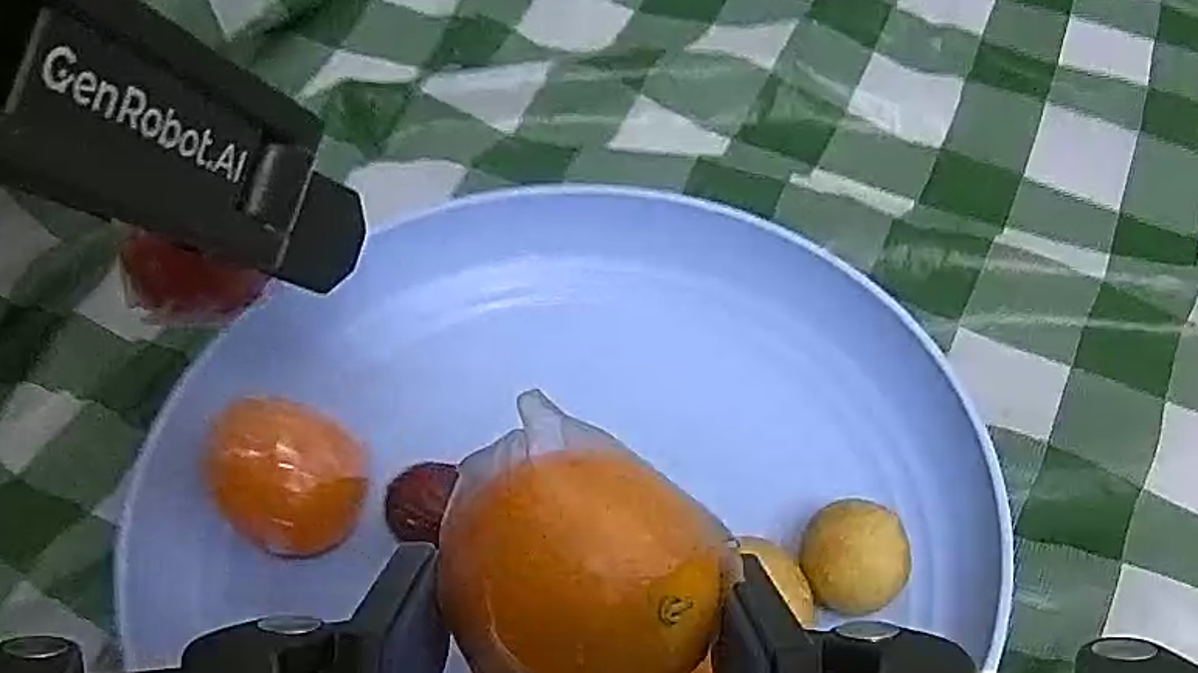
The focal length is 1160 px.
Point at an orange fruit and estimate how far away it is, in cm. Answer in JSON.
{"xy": [284, 473], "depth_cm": 25.3}
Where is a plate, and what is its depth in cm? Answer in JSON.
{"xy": [689, 326], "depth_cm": 30.0}
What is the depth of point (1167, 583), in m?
0.247
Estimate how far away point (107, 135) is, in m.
0.104
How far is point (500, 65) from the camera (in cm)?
39.1
